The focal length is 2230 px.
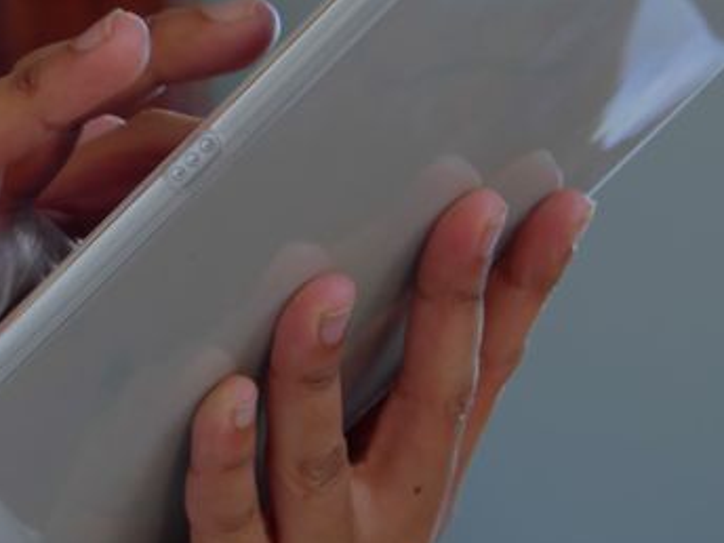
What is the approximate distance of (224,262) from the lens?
55 centimetres

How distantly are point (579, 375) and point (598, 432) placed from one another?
49 millimetres

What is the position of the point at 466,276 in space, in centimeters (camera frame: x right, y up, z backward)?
(3, 0, -64)

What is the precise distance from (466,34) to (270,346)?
10 centimetres

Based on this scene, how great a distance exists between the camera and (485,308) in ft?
2.33

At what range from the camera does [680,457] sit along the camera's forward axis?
186 centimetres

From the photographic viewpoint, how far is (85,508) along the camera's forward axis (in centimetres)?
59

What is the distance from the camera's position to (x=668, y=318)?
1871 mm

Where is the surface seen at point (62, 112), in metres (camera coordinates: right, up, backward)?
(-0.08, 0.04, -0.58)

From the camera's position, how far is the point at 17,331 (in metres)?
0.50

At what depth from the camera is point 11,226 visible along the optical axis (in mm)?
642

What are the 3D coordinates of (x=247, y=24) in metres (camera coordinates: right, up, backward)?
(-0.03, 0.07, -0.63)

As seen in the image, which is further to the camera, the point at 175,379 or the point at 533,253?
the point at 533,253

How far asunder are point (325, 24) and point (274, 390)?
0.13 metres

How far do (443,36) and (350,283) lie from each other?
77 mm

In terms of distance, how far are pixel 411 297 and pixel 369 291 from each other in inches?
1.5

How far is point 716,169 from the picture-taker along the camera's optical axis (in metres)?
1.86

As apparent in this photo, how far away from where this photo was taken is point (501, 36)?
59 centimetres

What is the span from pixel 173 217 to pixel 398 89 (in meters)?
0.08
